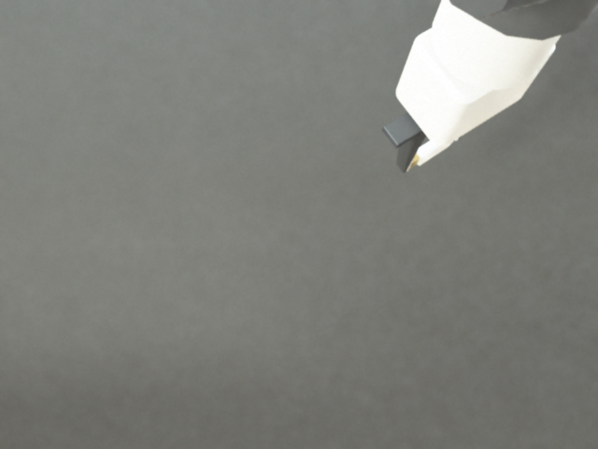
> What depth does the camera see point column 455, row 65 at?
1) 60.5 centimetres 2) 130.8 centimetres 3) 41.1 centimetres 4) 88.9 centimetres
3) 41.1 centimetres
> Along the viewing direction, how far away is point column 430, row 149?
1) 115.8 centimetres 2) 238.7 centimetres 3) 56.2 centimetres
3) 56.2 centimetres
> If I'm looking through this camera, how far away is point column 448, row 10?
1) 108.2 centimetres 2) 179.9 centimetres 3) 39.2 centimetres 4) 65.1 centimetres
3) 39.2 centimetres
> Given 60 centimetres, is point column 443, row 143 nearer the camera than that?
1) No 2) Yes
2) Yes
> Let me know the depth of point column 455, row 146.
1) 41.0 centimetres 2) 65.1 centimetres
2) 65.1 centimetres
